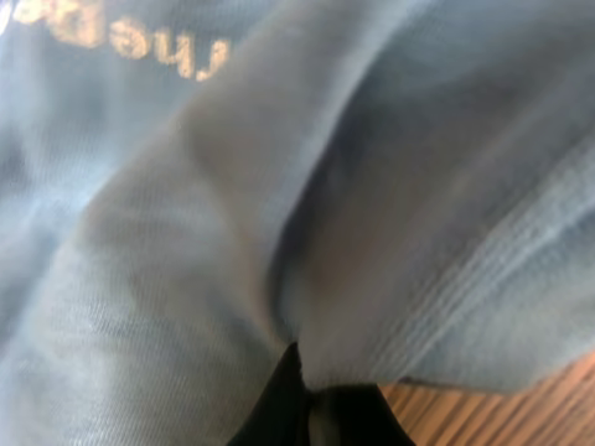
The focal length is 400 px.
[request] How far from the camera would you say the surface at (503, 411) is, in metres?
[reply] Approx. 0.091 m
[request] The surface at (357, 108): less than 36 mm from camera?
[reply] No
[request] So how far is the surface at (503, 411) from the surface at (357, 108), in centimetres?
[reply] Approx. 7.8 cm
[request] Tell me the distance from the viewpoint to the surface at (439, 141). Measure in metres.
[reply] Approx. 0.079 m
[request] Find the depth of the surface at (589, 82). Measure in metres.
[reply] Approx. 0.071 m
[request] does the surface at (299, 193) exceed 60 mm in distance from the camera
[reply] Yes
